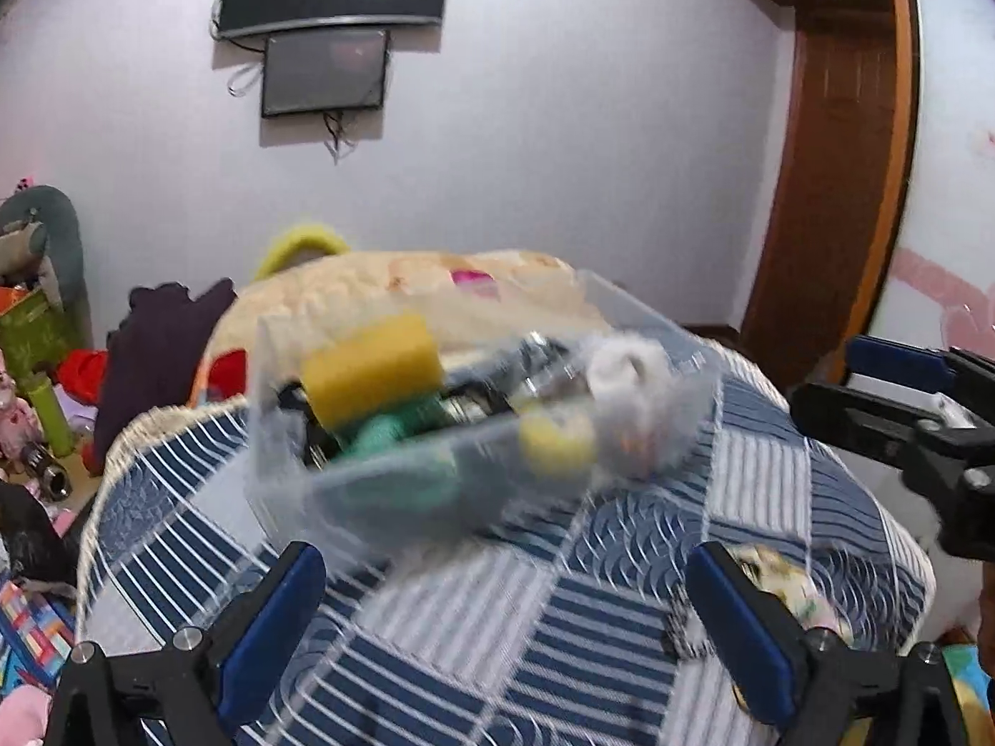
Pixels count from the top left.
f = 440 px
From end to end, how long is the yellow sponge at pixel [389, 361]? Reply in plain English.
The actual length of the yellow sponge at pixel [389, 361] is close to 6.3 cm.
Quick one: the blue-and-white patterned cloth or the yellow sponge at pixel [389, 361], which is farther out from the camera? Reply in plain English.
Given the yellow sponge at pixel [389, 361] and the blue-and-white patterned cloth, the farther one from the lens is the yellow sponge.
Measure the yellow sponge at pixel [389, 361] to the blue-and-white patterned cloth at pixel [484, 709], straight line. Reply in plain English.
distance from the yellow sponge at pixel [389, 361] to the blue-and-white patterned cloth at pixel [484, 709] is roughly 15.6 cm
